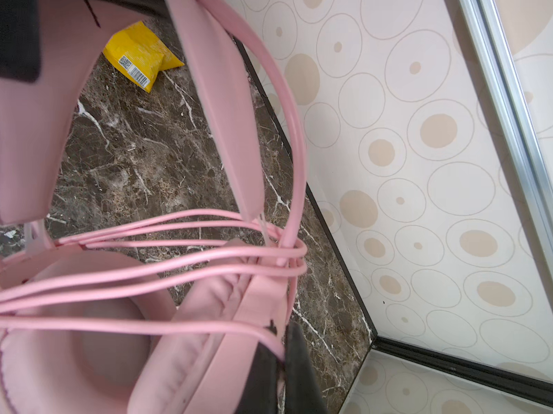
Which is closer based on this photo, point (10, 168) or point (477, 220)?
point (10, 168)

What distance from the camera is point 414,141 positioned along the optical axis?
0.451 metres

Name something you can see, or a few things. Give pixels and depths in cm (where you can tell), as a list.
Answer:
- thin pink cable [137,244]
- earcup [57,341]
- yellow packet [140,57]: 38.3 cm

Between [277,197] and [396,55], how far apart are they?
1.170 feet

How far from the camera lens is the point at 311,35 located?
49.5cm

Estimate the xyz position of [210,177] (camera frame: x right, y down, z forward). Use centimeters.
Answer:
(-13.5, -5.7, 48.1)

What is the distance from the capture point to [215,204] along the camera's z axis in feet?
1.565

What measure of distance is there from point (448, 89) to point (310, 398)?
0.483 meters

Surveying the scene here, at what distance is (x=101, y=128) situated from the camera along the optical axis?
1.262ft

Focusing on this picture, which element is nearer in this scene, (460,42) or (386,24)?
(460,42)

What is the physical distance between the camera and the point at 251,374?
6.9 cm

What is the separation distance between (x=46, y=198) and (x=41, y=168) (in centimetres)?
2.0

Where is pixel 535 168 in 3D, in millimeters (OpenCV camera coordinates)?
(375, -52, 327)

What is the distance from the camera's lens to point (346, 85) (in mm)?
492

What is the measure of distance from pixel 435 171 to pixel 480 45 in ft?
0.654

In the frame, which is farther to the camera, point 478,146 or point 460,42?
point 478,146

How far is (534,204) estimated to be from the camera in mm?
342

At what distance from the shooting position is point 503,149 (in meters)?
0.366
